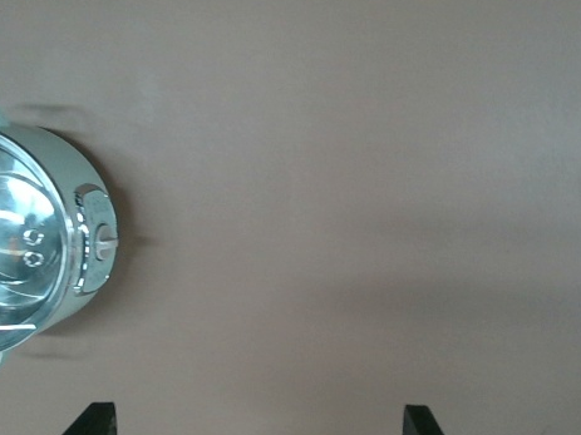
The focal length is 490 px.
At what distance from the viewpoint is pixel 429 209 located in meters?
0.614

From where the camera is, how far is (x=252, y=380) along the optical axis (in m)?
0.634

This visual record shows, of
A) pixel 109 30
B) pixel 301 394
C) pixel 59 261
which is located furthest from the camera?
pixel 301 394

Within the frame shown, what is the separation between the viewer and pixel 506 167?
1.998 ft

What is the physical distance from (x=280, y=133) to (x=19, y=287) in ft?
1.190

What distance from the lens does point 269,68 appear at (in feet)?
1.959

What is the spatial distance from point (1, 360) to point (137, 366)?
0.561 feet

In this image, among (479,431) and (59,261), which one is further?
(479,431)

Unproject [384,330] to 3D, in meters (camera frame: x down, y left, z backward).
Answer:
(0.148, -0.123, -0.627)

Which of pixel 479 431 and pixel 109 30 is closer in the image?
pixel 109 30

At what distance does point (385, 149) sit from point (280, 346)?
0.286m

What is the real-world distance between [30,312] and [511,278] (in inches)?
22.98

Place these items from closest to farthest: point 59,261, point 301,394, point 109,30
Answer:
point 59,261 → point 109,30 → point 301,394

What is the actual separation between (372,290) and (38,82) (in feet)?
1.595

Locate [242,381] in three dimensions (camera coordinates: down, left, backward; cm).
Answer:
(21.9, 6.3, -63.4)

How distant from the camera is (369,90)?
0.600 meters

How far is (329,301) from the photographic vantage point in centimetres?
62.4

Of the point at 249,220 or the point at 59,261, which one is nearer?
the point at 59,261

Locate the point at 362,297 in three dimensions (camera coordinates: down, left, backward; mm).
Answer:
(104, -92, -624)

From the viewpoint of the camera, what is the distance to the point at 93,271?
0.524 meters

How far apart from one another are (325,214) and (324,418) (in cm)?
27.4

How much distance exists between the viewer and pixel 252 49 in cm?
59.5

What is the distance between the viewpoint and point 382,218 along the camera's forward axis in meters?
0.614
